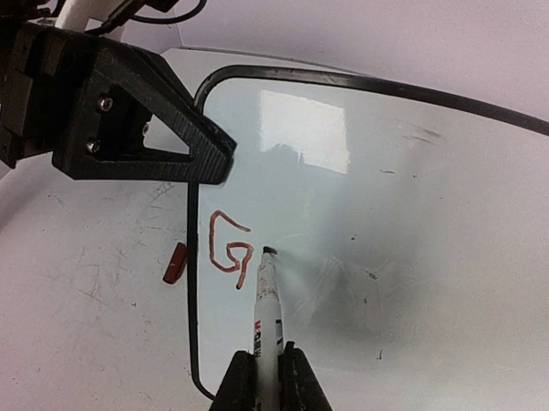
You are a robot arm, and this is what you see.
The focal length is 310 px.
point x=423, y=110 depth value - 107 mm
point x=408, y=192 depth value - 119 mm
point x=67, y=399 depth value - 204 mm
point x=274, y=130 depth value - 126 mm
